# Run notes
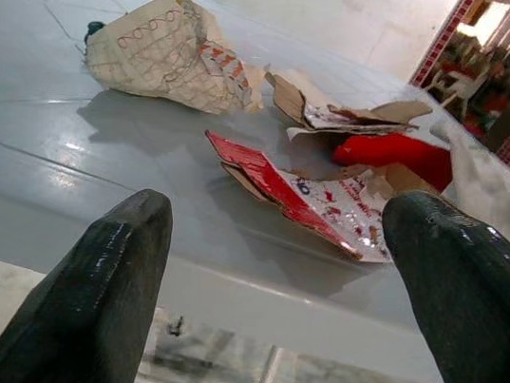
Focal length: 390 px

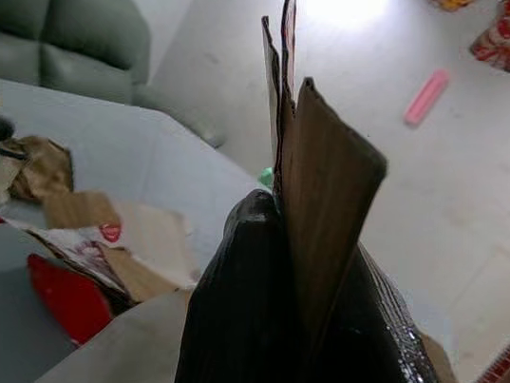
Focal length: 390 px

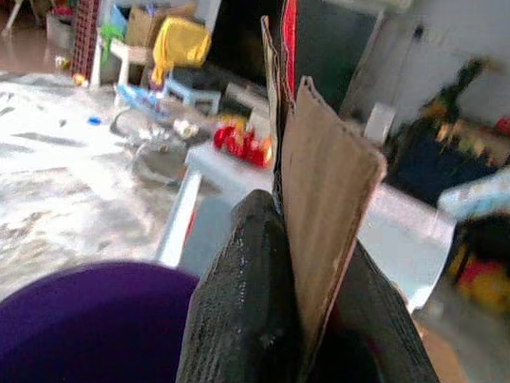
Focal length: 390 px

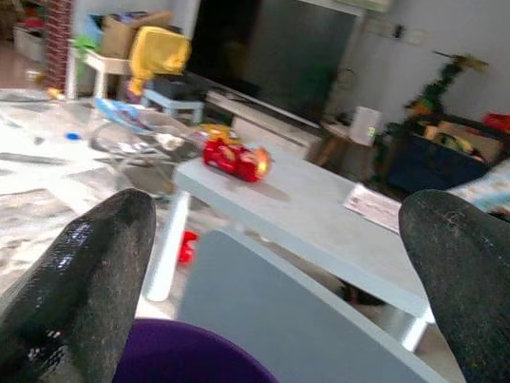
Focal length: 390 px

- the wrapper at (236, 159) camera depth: 103 cm
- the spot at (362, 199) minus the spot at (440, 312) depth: 108 cm
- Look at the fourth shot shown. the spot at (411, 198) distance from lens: 10 cm
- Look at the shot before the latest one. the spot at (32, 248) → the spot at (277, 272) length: 133 cm
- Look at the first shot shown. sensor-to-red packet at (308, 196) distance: 24 cm
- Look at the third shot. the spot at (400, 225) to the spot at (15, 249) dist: 114 cm
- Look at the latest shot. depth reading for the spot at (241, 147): 107 cm
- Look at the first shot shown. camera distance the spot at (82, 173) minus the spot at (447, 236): 12 cm
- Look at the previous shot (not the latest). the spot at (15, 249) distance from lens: 116 cm
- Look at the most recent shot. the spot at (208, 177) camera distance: 102 cm
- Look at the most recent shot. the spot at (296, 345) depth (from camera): 43 cm
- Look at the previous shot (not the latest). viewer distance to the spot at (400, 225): 106 cm
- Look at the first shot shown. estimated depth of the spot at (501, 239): 7 cm
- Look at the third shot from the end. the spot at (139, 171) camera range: 54 cm
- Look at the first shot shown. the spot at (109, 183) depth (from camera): 19 cm
